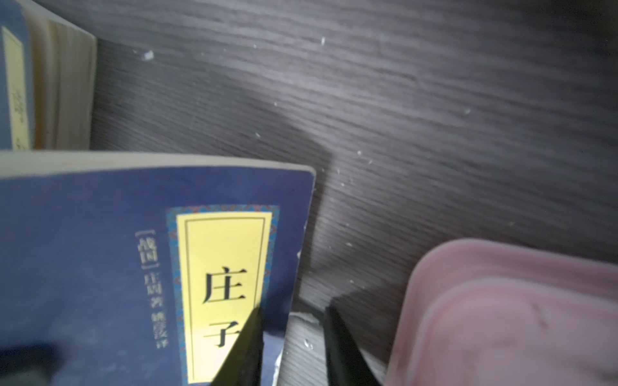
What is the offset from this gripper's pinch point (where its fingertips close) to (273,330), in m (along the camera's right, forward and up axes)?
(-0.009, 0.002, -0.006)

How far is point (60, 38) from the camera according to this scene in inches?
3.75

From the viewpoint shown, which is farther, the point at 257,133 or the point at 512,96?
the point at 257,133

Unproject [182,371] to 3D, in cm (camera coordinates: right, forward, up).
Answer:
(-4.8, 9.1, -7.0)

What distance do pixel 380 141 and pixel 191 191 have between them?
2.47 inches

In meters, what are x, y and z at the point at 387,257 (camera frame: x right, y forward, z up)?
(0.035, 0.082, -0.023)

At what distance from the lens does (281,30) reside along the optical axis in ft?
0.254

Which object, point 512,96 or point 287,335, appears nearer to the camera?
point 512,96

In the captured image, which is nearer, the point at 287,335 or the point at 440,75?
the point at 440,75

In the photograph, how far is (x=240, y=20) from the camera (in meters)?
0.082

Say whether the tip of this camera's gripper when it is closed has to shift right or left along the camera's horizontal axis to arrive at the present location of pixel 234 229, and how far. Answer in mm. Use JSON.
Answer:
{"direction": "left", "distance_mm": 20}

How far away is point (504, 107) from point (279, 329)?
0.364 feet

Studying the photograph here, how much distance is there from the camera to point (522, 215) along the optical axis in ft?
0.216

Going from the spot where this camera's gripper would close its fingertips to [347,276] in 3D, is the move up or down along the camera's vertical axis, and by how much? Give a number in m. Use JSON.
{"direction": "up", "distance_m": 0.019}

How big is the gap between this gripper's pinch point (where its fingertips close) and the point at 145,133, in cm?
11.2

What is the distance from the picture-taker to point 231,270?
0.253 feet

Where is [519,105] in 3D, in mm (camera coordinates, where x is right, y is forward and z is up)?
(63, 61, 23)

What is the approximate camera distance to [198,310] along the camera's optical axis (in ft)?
0.262

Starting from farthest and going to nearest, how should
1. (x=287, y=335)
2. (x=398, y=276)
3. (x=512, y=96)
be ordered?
(x=287, y=335), (x=398, y=276), (x=512, y=96)

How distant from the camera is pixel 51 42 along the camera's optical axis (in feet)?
0.306

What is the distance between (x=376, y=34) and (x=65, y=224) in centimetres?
10.2

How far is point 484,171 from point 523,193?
0.012 metres

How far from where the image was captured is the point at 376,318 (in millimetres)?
89

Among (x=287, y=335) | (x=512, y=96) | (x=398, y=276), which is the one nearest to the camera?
(x=512, y=96)

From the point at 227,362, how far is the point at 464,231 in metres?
0.086

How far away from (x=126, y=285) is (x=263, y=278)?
43mm

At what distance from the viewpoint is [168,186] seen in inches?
2.37
